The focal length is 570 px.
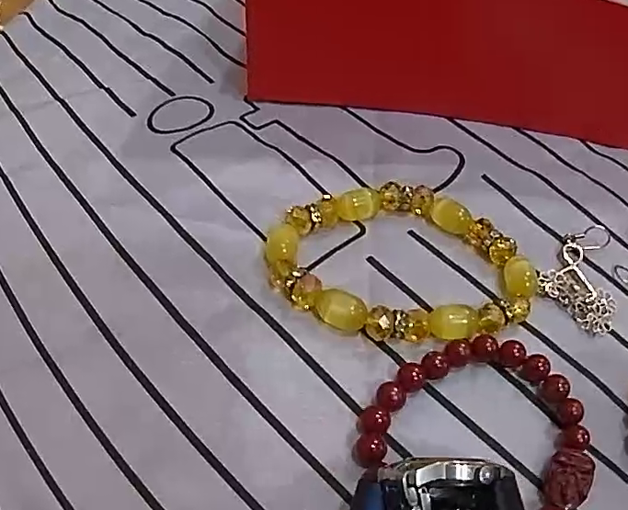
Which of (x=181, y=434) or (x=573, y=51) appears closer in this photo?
(x=181, y=434)

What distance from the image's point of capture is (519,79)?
0.646 ft

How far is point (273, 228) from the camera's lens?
0.17m

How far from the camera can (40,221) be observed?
18.2cm

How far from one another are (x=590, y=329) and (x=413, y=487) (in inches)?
3.16

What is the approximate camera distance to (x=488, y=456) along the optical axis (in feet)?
0.43

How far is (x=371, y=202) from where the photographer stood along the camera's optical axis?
0.18 m

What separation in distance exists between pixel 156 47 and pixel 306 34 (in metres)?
0.09

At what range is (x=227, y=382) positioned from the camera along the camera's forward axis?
146mm

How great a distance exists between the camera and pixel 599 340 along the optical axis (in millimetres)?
153

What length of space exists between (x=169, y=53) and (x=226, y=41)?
1.08 inches

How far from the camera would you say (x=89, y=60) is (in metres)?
0.25

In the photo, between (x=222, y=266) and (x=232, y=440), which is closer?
(x=232, y=440)

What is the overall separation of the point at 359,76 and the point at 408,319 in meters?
0.10

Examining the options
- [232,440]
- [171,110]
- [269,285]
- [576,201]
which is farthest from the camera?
[171,110]

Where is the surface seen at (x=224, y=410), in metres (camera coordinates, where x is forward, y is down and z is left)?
(0.141, 0.039, 0.024)

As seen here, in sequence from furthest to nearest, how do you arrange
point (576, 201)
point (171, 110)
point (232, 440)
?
point (171, 110)
point (576, 201)
point (232, 440)

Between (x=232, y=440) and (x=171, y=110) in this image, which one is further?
(x=171, y=110)

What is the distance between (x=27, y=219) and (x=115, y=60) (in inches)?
3.97

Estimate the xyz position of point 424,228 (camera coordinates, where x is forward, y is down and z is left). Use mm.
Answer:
(181, -9, -35)

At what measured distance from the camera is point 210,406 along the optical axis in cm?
14.2

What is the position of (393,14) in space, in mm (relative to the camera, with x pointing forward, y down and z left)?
(186, -86, -24)

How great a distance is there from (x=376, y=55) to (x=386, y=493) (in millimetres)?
153
